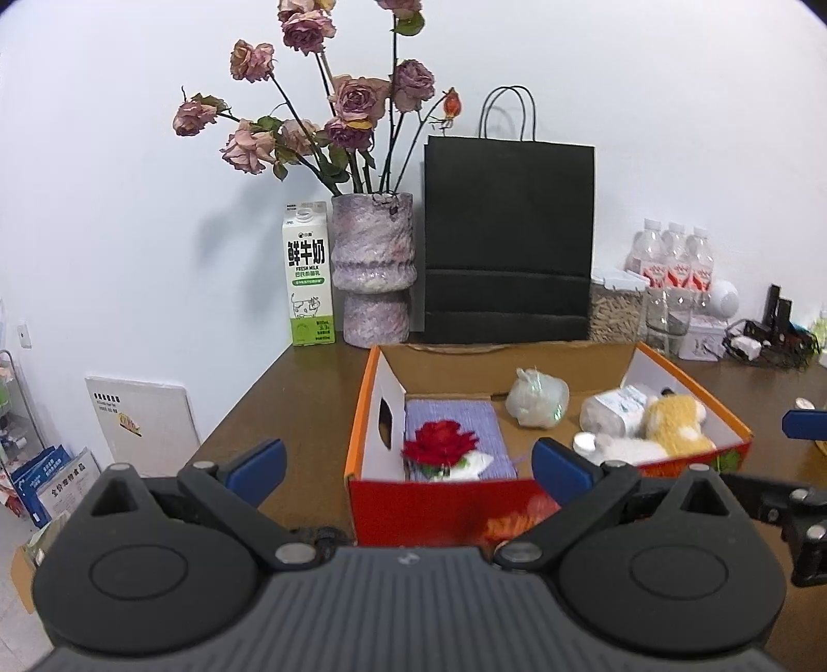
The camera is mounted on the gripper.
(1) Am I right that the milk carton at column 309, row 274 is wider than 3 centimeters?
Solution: Yes.
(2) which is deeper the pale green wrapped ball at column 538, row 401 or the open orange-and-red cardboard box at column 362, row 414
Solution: The pale green wrapped ball, it's more distant.
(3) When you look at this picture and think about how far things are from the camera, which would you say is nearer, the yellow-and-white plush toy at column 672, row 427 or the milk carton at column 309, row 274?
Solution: The yellow-and-white plush toy.
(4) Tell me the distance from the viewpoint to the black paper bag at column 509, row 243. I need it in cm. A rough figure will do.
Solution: About 54 centimeters.
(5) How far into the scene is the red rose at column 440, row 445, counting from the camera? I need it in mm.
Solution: Looks like 310 millimeters.
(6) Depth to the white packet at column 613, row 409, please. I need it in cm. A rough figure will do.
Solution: Around 34 centimeters.
